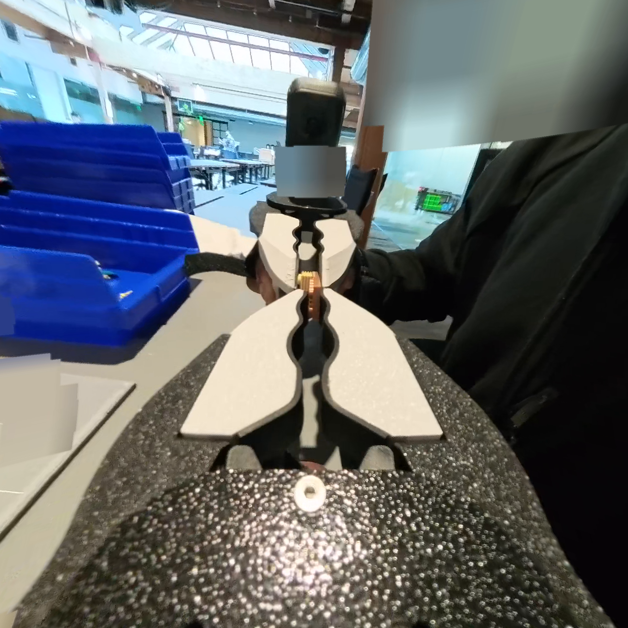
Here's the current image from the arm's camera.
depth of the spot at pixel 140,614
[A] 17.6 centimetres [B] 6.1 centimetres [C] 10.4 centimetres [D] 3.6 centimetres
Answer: [D] 3.6 centimetres
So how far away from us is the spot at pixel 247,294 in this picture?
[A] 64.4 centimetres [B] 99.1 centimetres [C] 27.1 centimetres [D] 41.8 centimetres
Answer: [D] 41.8 centimetres
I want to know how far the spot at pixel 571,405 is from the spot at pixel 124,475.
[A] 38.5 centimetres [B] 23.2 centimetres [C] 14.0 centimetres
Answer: [B] 23.2 centimetres
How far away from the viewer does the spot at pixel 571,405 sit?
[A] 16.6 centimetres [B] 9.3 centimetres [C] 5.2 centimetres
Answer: [A] 16.6 centimetres
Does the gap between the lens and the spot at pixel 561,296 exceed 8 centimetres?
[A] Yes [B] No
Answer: [A] Yes
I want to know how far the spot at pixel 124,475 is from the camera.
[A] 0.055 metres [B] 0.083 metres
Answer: [A] 0.055 metres
